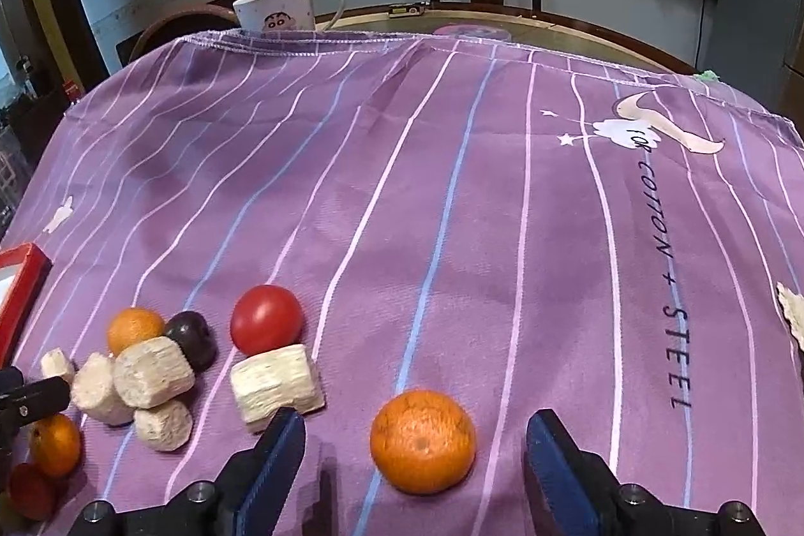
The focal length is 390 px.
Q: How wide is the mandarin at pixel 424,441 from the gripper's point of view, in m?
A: 0.04 metres
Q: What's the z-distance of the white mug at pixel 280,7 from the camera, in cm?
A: 34 centimetres
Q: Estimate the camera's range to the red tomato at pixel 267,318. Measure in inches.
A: 6 inches
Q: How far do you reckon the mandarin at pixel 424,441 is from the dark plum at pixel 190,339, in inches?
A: 5 inches
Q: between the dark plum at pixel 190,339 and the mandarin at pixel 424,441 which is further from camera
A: The dark plum
